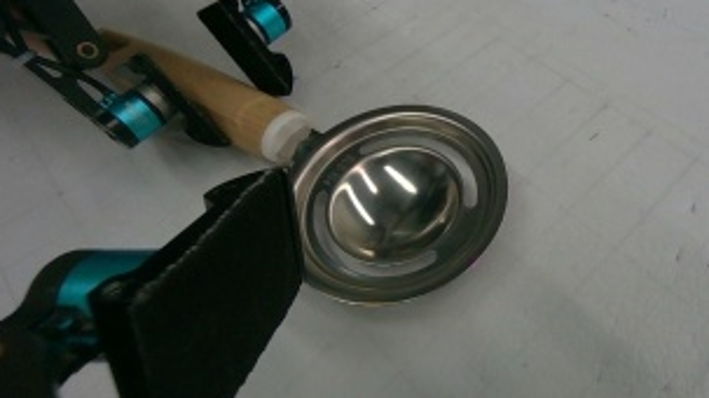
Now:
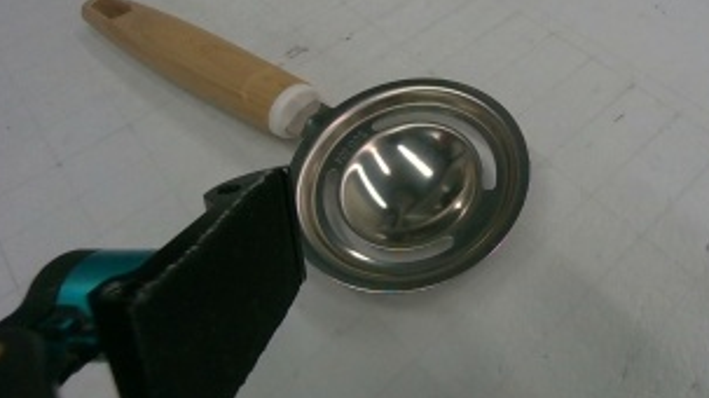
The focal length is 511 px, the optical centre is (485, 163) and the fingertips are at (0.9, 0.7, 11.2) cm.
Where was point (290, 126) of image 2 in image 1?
[282, 151]
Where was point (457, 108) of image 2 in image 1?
[439, 132]
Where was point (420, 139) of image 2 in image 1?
[405, 160]
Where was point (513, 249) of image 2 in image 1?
[494, 263]
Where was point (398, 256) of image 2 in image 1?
[385, 270]
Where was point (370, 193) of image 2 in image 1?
[359, 211]
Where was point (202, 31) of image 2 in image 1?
[196, 62]
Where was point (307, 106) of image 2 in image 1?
[298, 132]
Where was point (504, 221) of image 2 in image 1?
[484, 235]
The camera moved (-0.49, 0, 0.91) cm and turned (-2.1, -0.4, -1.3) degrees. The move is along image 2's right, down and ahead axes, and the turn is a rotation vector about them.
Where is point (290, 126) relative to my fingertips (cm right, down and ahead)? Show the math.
Match in image 1: (282, 151)
Lens distortion: small
Corrected for the turn = (282, 151) rotated by (2.1, 0.4, 1.3) degrees = (286, 128)
Parallax in x = 286 - 290 = -4 px, too small to triangulate
Estimated depth: about 16.2 cm
Right of the camera = (x - centre x) * depth / focal length = (290 - 485) * 16.2 / 511 = -6.2 cm
Down from the camera = (y - centre y) * depth / focal length = (126 - 163) * 16.2 / 511 = -1.2 cm
Offset = (right, down, depth) - fingertips = (-6.2, -1.2, 16.2) - (0.9, 0.7, 11.2) = (-7.1, -1.9, 5.0) cm
Between the fingers? no
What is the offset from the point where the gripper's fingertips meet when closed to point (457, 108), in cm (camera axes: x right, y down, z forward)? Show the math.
Match in image 1: (439, 132)
Lens distortion: small, but the shift is too small to rely on once the turn is undone
Estimated depth: about 16.5 cm
Right of the camera = (x - centre x) * depth / focal length = (457 - 485) * 16.5 / 511 = -0.9 cm
Down from the camera = (y - centre y) * depth / focal length = (108 - 163) * 16.5 / 511 = -1.8 cm
Offset = (right, down, depth) - fingertips = (-0.9, -1.8, 16.5) - (0.9, 0.7, 11.2) = (-1.8, -2.5, 5.3) cm
Between the fingers? no
